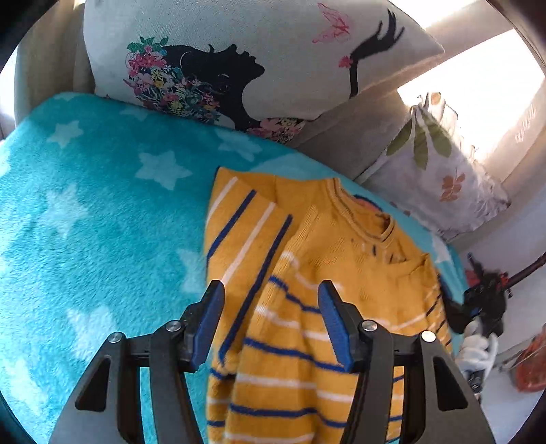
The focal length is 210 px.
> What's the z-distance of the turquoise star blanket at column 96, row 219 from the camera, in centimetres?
13.3 centimetres.
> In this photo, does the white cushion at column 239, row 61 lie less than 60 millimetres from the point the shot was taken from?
Nope.
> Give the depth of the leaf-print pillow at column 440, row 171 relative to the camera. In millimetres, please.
268 millimetres.
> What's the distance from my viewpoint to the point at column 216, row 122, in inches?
9.1 inches.
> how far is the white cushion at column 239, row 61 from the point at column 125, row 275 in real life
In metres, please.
0.202 metres.
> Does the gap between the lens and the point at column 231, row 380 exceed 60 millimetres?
Yep.
